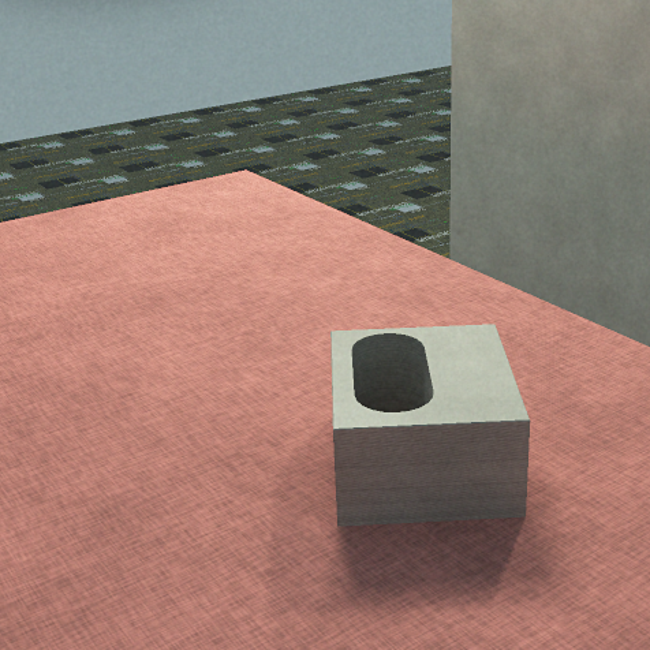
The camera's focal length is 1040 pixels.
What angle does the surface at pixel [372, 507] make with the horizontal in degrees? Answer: 90
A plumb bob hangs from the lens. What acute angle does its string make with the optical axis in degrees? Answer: 65
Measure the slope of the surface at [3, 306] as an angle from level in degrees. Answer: 0
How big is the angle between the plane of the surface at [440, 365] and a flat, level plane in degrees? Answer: 0
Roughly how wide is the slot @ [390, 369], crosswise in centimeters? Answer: 4.1
